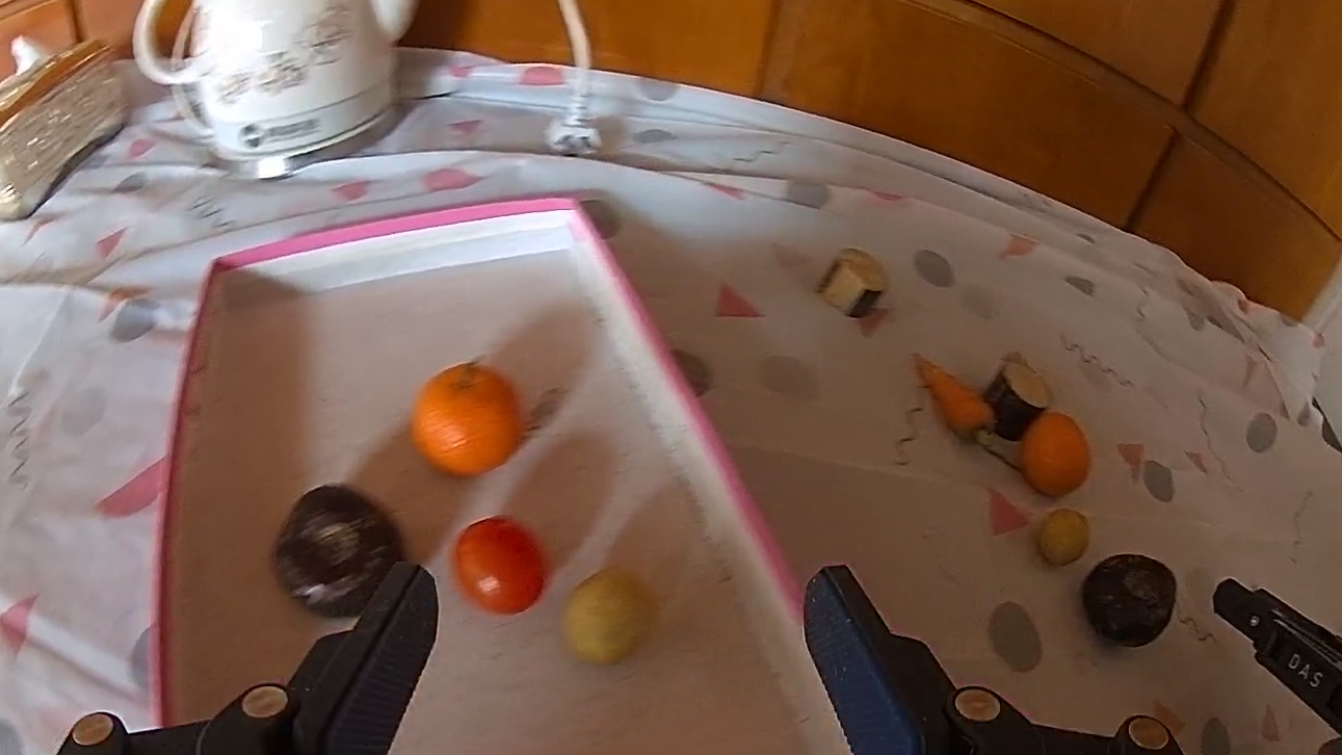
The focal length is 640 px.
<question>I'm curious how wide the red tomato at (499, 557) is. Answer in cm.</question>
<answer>Around 3.0 cm across.</answer>
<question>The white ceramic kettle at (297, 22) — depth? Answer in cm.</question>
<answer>About 31.3 cm from the camera.</answer>
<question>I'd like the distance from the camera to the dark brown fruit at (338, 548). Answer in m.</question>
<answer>I'd estimate 0.179 m.</answer>
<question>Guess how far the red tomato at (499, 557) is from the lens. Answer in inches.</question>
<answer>It's 7.2 in away.</answer>
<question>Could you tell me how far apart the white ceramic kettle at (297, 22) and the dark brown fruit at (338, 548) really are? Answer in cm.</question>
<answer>Straight line: 33.4 cm.</answer>
